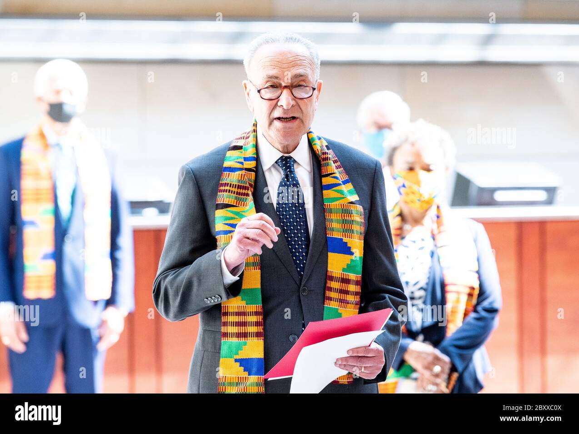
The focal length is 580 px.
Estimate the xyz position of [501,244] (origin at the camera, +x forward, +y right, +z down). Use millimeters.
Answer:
(3671, 1349, 178)

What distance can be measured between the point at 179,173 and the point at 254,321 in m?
0.51

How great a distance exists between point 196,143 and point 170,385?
213 centimetres

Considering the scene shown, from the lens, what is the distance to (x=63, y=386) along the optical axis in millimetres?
3288

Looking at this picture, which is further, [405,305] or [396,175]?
[396,175]

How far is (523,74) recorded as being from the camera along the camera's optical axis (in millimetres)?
4809

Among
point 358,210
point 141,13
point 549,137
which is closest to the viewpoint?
point 358,210

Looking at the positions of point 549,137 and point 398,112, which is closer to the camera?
point 398,112

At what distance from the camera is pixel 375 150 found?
359 centimetres

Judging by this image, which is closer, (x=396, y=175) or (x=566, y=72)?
(x=396, y=175)

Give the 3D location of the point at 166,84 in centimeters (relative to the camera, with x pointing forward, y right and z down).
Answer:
(472, -101, -108)

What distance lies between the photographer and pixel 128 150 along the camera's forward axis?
15.8 ft

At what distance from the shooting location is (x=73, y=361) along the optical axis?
3.29 m

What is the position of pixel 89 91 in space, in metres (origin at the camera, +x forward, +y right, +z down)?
(4.70, -1.63, -1.02)

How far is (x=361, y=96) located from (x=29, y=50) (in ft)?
8.53

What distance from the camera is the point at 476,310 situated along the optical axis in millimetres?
3241

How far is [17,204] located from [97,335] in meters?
0.88

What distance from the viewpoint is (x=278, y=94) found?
65.6 inches

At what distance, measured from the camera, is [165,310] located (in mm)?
1678

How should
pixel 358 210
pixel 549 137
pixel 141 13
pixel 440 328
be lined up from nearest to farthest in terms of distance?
pixel 358 210 → pixel 440 328 → pixel 141 13 → pixel 549 137

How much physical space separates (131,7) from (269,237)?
11.1ft

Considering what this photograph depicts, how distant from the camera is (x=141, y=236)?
11.7 feet
